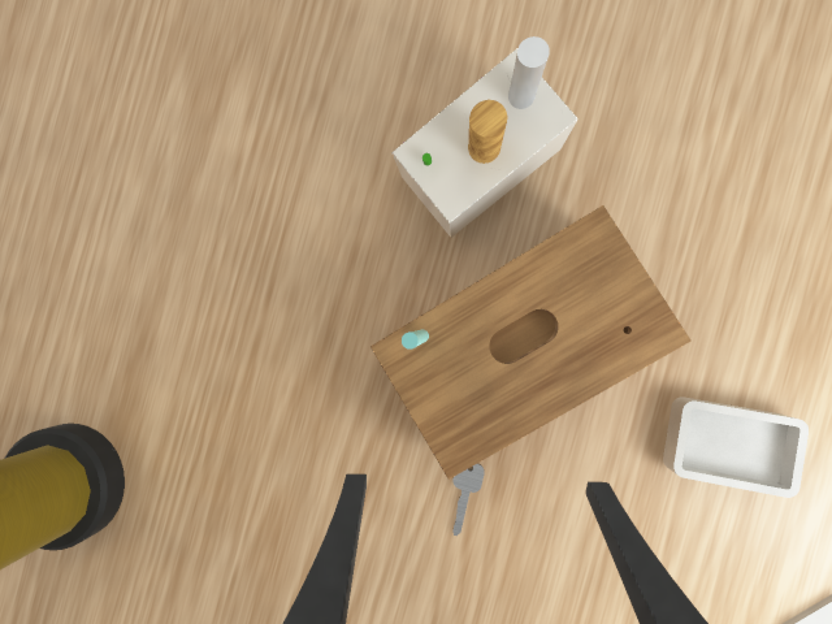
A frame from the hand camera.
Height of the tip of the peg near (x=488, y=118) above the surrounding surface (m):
0.039
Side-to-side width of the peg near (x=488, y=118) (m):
0.020
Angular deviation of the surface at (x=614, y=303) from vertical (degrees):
90
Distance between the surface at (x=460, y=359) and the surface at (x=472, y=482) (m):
0.105
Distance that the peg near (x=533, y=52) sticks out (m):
0.044
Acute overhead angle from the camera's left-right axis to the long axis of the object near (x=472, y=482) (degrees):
77
